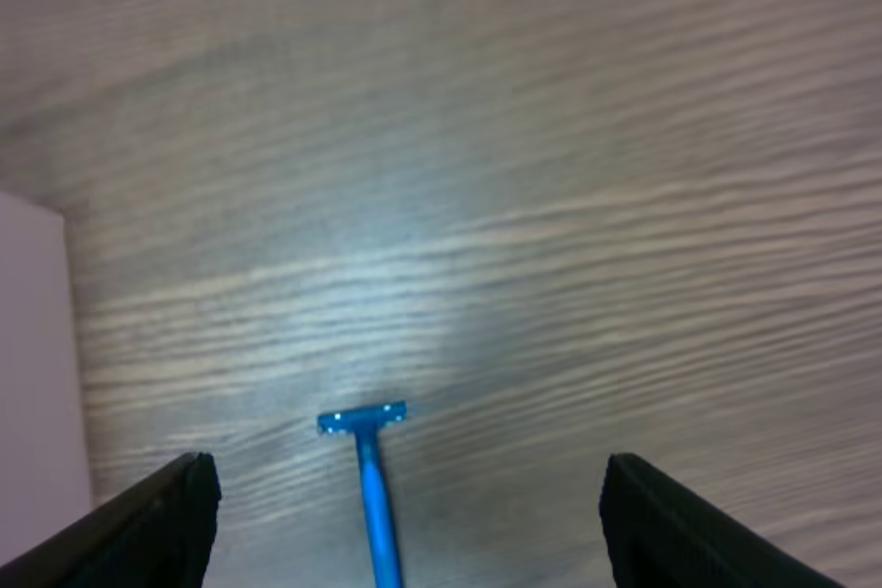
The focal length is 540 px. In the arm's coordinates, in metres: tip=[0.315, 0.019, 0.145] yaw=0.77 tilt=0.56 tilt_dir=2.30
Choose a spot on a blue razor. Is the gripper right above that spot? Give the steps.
Blue razor: at (360, 422)
Where the gripper would land: (393, 407)
Error right in the picture ≈ -0.015 m
Error up in the picture ≈ -0.007 m
Picture right, in the arm's axes = (cos(yaw), sin(yaw)) = (cos(0.77), sin(0.77)) = (0.718, 0.696)
Picture up, in the arm's axes = (-sin(yaw), cos(yaw)) = (-0.696, 0.718)
Move = error right × picture right + error up × picture up = -0.015 × (0.718, 0.696) + (-0.007) × (-0.696, 0.718) = (-0.006, -0.015) m
Target = tip + move = (0.315, 0.019) + (-0.006, -0.015) = (0.309, 0.004) m
Length of the move = √((-0.006)² + (-0.015)²) = 0.016 m
Lined up (within 0.02 m)? 0.016 < 0.02, so yes
